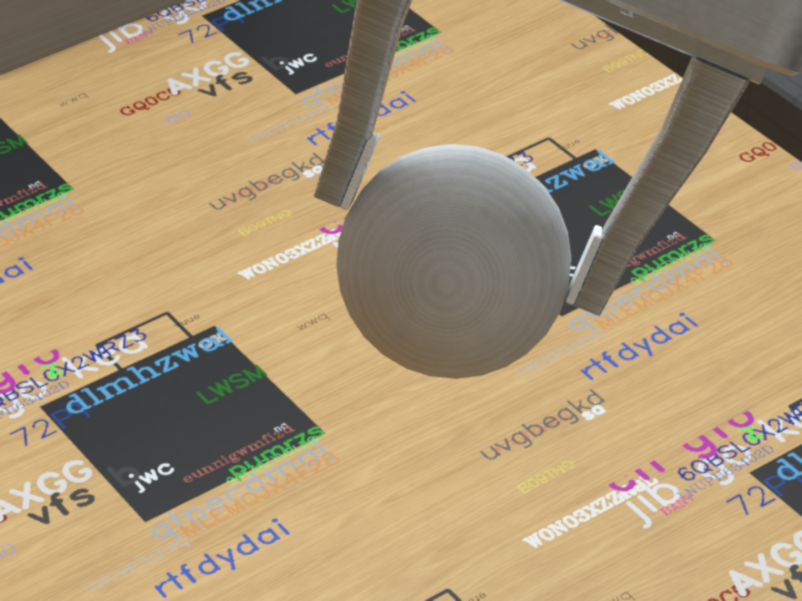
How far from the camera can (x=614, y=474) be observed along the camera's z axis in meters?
2.022

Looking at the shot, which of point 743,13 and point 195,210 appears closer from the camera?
point 743,13

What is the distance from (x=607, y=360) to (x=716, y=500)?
0.178 m

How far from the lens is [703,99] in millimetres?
735

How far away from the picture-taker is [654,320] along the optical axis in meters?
2.160

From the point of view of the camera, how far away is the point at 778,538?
1.964m

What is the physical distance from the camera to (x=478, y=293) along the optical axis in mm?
728

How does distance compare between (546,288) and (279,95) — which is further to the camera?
(279,95)

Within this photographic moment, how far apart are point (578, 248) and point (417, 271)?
1.513 metres

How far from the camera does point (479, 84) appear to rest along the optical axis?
2.422m

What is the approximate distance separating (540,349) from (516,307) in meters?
1.405

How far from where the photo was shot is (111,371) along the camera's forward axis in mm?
2135

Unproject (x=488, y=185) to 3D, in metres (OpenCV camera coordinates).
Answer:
(0.024, -0.032, 0.735)

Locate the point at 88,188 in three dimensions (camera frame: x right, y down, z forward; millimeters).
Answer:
(-271, -98, 2323)

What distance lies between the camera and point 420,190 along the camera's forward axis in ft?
2.410

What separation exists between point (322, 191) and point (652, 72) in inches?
67.10

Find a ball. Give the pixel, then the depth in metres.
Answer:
(454,261), 0.727 metres
